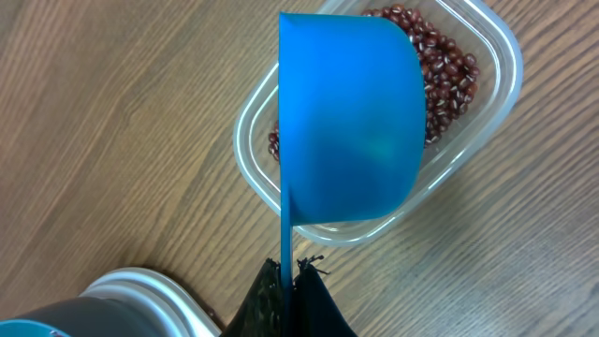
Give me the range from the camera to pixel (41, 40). 30.7cm or so.
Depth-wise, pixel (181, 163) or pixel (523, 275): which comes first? Pixel (523, 275) sits closer.
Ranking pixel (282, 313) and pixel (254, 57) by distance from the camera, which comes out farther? The farther one is pixel (254, 57).
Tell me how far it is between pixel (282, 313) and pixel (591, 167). I'd say 25.9cm.
